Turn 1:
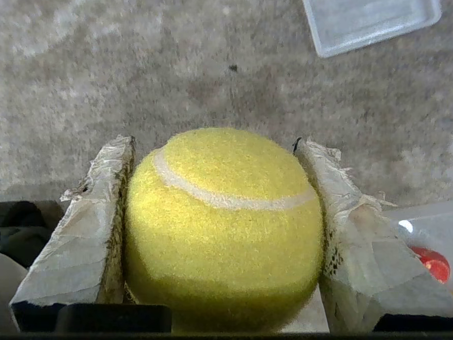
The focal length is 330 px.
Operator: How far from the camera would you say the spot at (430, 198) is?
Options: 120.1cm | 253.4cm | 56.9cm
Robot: 56.9cm
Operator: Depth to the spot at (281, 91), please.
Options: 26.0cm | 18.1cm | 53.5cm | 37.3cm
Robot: 53.5cm
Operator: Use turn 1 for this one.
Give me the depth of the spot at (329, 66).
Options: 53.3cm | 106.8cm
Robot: 53.3cm
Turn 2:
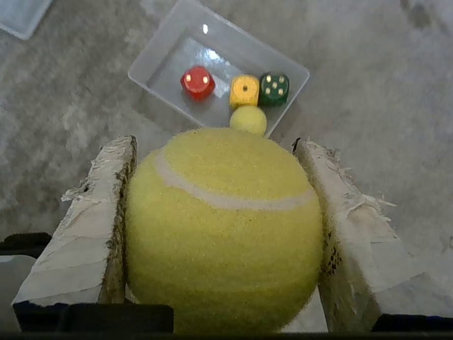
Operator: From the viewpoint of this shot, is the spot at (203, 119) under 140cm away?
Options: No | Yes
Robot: Yes
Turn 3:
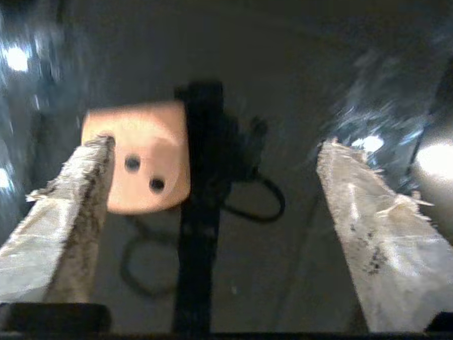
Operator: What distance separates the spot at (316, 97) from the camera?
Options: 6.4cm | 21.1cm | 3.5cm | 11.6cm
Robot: 21.1cm
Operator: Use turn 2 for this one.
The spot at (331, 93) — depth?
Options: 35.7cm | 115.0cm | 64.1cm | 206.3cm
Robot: 64.1cm
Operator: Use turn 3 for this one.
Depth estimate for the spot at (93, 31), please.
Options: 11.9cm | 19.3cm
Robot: 19.3cm
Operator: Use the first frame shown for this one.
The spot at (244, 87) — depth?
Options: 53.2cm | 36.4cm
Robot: 53.2cm
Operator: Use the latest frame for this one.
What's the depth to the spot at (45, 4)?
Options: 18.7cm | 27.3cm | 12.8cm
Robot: 18.7cm
